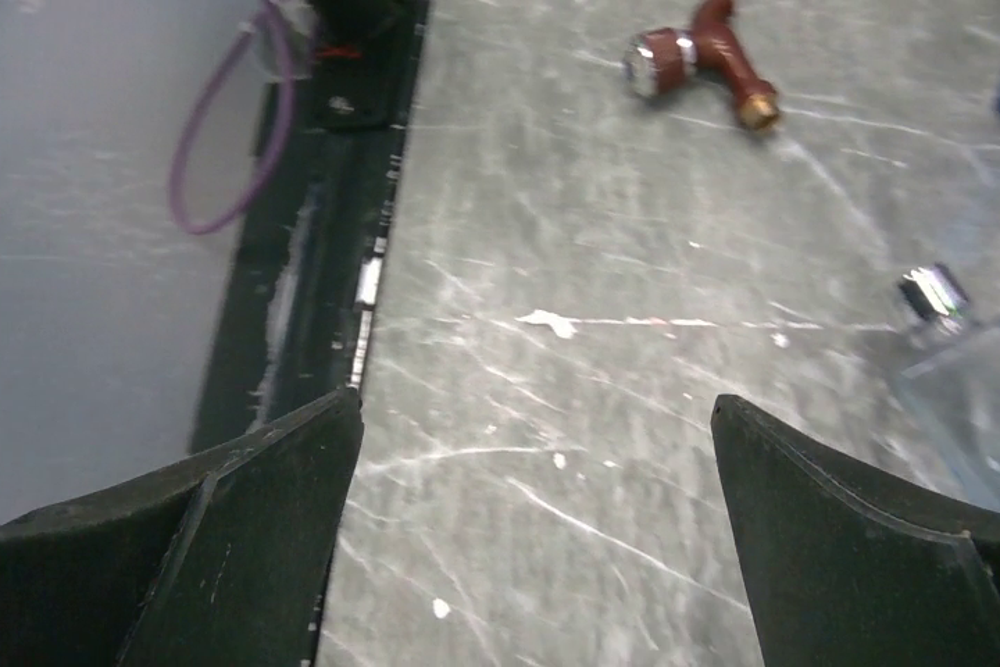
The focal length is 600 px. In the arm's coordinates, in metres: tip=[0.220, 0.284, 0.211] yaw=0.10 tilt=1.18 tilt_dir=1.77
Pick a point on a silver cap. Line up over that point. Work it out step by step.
Silver cap: at (936, 298)
Going straight down, the gripper lands at: (626, 467)
Gap right in the picture ≈ 0.146 m
Gap up in the picture ≈ 0.066 m
Picture right, in the arm's axes = (cos(yaw), sin(yaw)) = (cos(0.10), sin(0.10)) = (0.995, 0.100)
Picture up, in the arm's axes = (-sin(yaw), cos(yaw)) = (-0.100, 0.995)
Move = gap right × picture right + gap up × picture up = 0.146 × (0.995, 0.100) + 0.066 × (-0.100, 0.995) = (0.139, 0.080) m
Goal = tip + move = (0.220, 0.284) + (0.139, 0.080) = (0.359, 0.364) m
Length of the move = √(0.139² + 0.080²) = 0.160 m
Lined up already (within 0.02 m)? 0.160 ≥ 0.02, so no
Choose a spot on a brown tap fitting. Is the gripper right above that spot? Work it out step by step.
Brown tap fitting: at (670, 52)
Going straight down, the gripper lands at: (626, 467)
Gap right in the picture ≈ 0.039 m
Gap up in the picture ≈ 0.247 m
Picture right, in the arm's axes = (cos(yaw), sin(yaw)) = (cos(0.10), sin(0.10)) = (0.995, 0.100)
Picture up, in the arm's axes = (-sin(yaw), cos(yaw)) = (-0.100, 0.995)
Move = gap right × picture right + gap up × picture up = 0.039 × (0.995, 0.100) + 0.247 × (-0.100, 0.995) = (0.014, 0.250) m
Goal = tip + move = (0.220, 0.284) + (0.014, 0.250) = (0.234, 0.534) m
Length of the move = √(0.014² + 0.250²) = 0.250 m
Lined up (within 0.02 m)? 0.250 ≥ 0.02, so no
